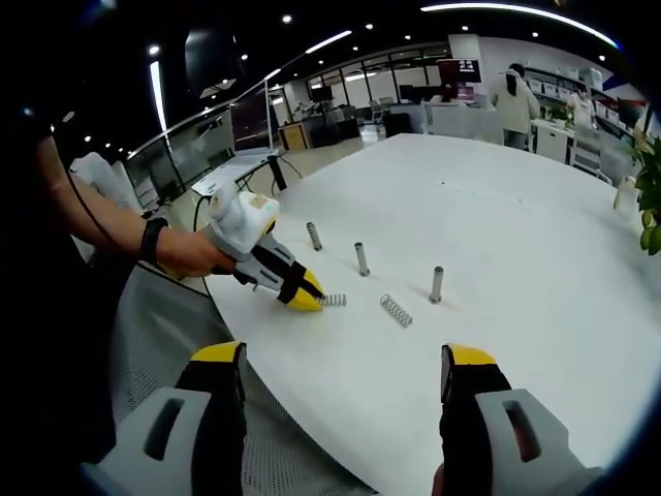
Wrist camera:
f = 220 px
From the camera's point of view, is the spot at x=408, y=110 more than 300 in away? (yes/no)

no

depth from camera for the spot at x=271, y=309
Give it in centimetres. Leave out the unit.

32.7

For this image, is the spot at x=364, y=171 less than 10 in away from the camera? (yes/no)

no

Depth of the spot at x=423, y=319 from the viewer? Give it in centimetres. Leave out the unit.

25.3

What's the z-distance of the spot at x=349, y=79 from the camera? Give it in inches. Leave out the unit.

187.0

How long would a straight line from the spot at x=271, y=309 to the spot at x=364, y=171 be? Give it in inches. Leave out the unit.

21.9

